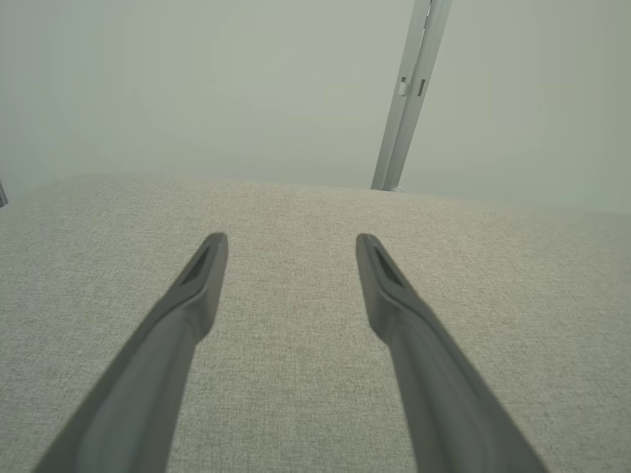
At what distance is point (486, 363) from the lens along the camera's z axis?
239 millimetres

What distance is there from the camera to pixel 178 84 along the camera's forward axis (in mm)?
568

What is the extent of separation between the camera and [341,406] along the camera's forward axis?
0.643ft

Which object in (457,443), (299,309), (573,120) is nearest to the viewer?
(457,443)

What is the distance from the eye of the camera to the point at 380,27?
0.558m

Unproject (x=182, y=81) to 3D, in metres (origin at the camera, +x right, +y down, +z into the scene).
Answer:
(-0.248, -0.293, 0.566)

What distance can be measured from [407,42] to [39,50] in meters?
0.668

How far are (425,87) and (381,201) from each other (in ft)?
1.077

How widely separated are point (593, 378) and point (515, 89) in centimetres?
58.3

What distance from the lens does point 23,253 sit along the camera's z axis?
10.05 inches

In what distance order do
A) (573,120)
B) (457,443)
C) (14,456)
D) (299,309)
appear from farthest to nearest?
(573,120), (299,309), (14,456), (457,443)

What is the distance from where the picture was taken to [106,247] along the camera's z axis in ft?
0.905

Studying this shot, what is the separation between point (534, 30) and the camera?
1.890ft

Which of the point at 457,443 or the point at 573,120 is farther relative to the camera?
the point at 573,120

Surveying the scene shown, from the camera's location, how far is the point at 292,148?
67.2 cm

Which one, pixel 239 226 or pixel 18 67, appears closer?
pixel 239 226

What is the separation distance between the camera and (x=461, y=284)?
30.5cm

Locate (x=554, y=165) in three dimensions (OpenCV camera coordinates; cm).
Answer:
(52.8, -15.7, 74.4)

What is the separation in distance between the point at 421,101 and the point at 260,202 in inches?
17.07

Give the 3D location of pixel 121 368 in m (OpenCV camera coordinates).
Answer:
(-0.039, 0.027, 0.061)

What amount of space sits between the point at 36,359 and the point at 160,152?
0.546 m

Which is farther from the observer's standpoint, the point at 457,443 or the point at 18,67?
the point at 18,67

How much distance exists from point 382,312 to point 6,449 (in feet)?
0.677
